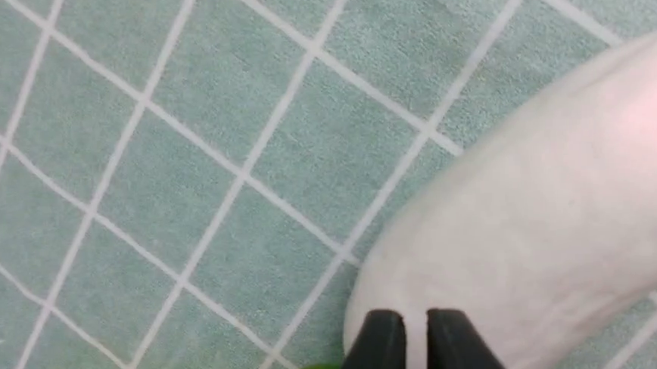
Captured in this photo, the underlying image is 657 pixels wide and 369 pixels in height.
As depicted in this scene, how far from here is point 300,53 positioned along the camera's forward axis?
192 mm

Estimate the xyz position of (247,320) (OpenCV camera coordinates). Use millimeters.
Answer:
(-26, 44, 226)

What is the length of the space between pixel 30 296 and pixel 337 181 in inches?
5.17

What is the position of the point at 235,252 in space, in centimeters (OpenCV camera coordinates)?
(-2.9, 2.2, 22.0)

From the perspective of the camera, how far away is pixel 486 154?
152mm

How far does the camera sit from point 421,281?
16.1 centimetres

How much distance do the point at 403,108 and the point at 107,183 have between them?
10.4 centimetres

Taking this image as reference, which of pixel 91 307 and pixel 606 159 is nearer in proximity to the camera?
pixel 606 159

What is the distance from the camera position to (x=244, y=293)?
0.22 m

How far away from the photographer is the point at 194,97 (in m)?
0.21

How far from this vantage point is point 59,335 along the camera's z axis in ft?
0.85

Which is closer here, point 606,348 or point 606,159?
point 606,159

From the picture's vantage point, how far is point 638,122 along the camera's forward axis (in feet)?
0.42

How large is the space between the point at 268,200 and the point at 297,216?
1.0 centimetres

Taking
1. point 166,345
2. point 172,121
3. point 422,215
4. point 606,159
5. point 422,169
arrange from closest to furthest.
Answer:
point 606,159
point 422,215
point 422,169
point 172,121
point 166,345

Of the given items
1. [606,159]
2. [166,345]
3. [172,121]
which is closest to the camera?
[606,159]

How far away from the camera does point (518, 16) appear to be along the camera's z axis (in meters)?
0.17

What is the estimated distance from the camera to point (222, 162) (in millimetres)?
212

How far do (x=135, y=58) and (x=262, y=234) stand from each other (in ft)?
0.21

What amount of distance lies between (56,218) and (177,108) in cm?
6.6

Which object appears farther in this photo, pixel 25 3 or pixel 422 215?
pixel 25 3

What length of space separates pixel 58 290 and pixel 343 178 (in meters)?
0.12

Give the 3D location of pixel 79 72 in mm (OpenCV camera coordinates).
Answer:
(-77, -35, 222)
